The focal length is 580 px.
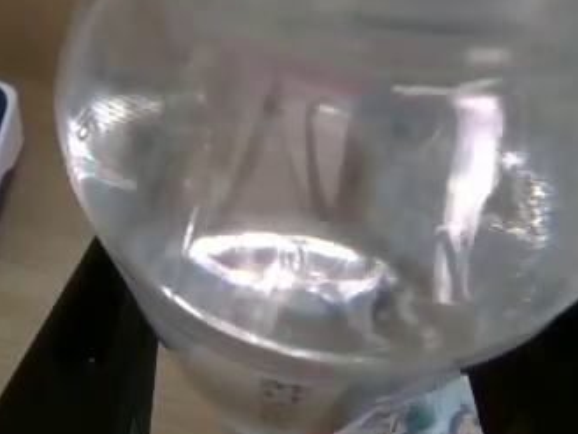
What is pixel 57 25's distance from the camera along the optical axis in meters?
0.430

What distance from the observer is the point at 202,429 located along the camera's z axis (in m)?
0.371

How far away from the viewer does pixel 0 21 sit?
412mm

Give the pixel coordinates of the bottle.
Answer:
(371, 162)

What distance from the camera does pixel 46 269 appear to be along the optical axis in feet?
1.198

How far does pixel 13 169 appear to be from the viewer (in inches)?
14.81

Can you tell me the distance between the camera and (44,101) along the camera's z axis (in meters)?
0.404

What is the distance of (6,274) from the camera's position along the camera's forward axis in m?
0.353
